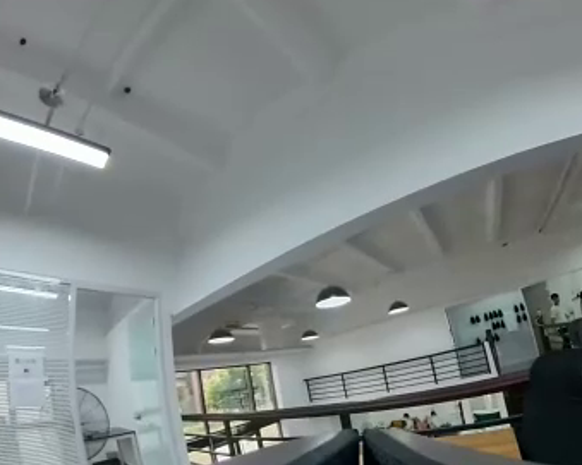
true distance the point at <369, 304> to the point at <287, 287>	2.52 m
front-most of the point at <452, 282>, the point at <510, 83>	the point at <510, 83>
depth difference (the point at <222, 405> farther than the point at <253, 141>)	3.03 m
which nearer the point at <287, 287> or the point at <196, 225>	the point at <196, 225>
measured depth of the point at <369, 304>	6.92 m
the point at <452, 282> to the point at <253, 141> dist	5.81 m
